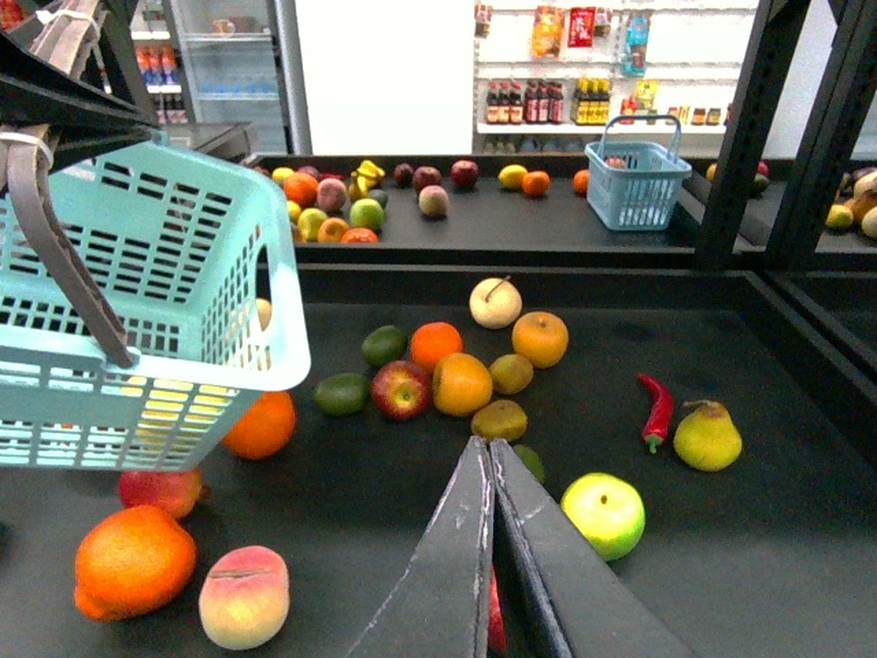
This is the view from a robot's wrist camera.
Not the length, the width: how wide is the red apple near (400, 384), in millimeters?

79 millimeters

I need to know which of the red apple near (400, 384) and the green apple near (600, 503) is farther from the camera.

The red apple

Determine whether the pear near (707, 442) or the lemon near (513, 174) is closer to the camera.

The pear

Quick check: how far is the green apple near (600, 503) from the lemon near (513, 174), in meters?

1.46 meters

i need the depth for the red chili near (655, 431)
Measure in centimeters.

69 centimeters

